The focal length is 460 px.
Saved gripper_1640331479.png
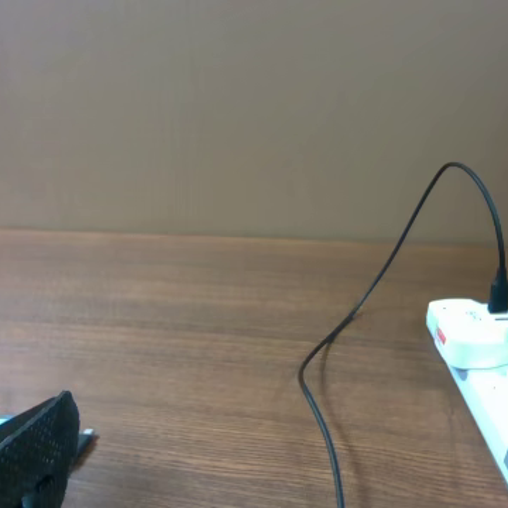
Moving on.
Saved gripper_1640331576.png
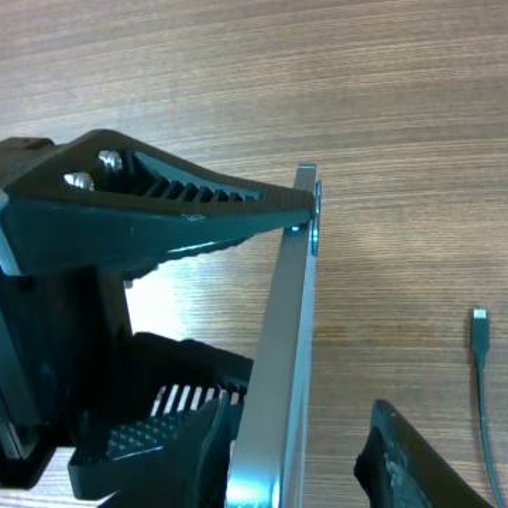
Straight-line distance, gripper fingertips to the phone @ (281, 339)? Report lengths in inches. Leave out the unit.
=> 0.7
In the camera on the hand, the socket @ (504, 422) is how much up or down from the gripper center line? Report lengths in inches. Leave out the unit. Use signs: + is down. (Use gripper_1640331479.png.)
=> 6.1
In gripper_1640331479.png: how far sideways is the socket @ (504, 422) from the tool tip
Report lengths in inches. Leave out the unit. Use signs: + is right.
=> 5.3
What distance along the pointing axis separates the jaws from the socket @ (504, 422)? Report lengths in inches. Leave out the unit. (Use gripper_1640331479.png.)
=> 6.1
